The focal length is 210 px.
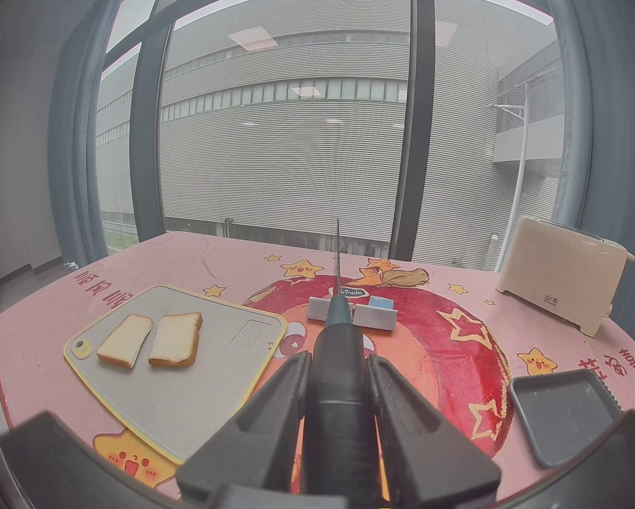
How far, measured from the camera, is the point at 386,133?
29.31 inches

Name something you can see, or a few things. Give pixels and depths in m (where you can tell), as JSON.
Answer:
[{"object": "knife handle", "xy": [339, 392], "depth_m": 0.064}, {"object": "bread halves", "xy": [175, 340], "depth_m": 0.206}, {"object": "dark square plate", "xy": [565, 415]}]

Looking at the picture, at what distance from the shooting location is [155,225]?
118.0 centimetres

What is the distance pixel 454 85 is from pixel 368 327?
936 millimetres

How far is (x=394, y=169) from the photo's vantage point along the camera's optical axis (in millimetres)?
786

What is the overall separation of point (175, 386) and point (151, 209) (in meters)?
1.386

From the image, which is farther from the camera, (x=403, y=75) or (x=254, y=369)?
(x=403, y=75)

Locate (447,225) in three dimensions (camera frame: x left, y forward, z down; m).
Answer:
(-0.537, 0.781, -0.117)

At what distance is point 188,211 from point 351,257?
1106 mm

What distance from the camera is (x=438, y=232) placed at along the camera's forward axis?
31.57 inches

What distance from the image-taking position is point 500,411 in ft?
0.429

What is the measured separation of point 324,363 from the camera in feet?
0.244

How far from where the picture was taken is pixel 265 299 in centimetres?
32.1

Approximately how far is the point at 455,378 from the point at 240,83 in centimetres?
126.5

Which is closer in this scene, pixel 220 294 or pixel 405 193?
pixel 220 294

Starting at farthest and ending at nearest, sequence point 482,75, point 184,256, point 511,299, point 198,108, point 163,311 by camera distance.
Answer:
point 198,108 → point 482,75 → point 184,256 → point 511,299 → point 163,311

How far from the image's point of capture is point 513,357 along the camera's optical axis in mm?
187

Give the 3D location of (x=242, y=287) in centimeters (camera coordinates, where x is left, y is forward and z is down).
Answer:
(12.6, 34.6, 5.6)
